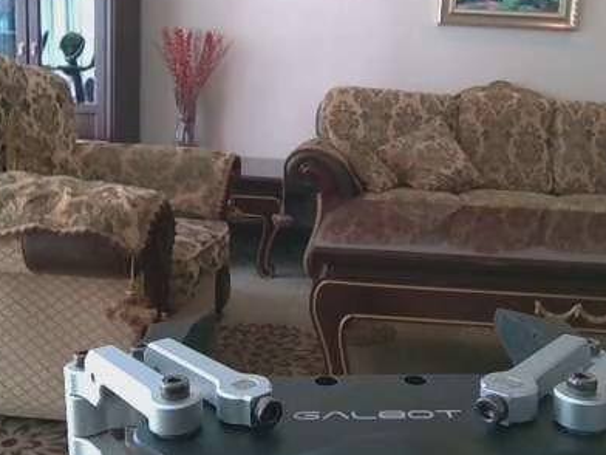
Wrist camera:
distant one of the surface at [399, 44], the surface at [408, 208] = The surface at [399, 44].
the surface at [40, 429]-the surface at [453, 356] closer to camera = The surface at [40, 429].
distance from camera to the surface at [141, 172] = 2.32 m.
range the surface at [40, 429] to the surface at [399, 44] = 2.78 m.
